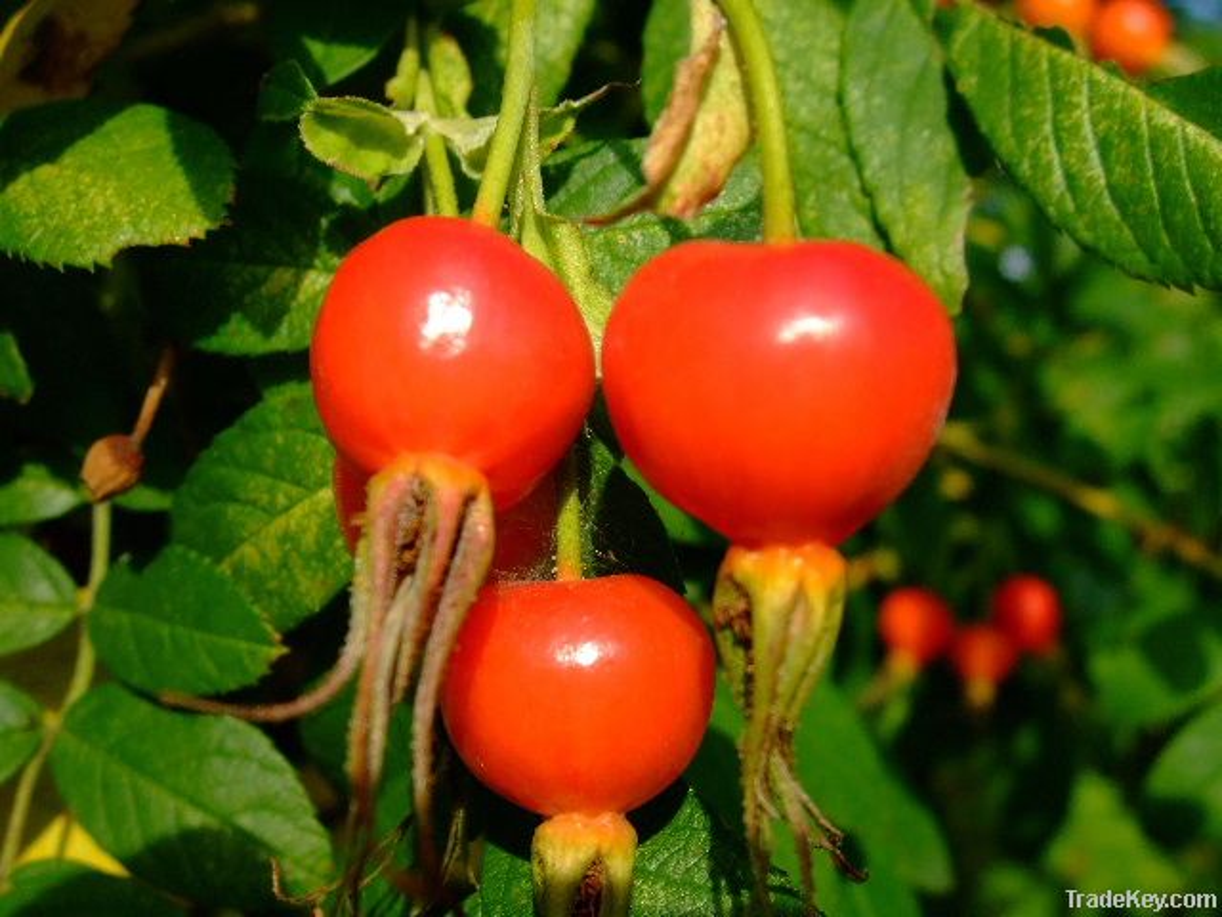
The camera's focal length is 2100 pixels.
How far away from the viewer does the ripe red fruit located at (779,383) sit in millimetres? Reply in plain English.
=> The distance between the lens and the ripe red fruit located at (779,383) is 138 mm.
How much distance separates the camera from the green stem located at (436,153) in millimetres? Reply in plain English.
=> The green stem located at (436,153) is at a depth of 165 mm.
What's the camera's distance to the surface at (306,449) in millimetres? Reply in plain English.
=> Seen from the camera, the surface at (306,449) lies at a depth of 181 mm.
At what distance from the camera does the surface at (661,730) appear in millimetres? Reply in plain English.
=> In camera coordinates, the surface at (661,730) has a depth of 147 mm.
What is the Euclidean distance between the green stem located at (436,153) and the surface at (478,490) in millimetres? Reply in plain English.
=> A string stretched from the green stem located at (436,153) to the surface at (478,490) would measure 35 mm.
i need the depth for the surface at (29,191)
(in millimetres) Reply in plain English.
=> Judging by eye, the surface at (29,191) is 175 mm from the camera.
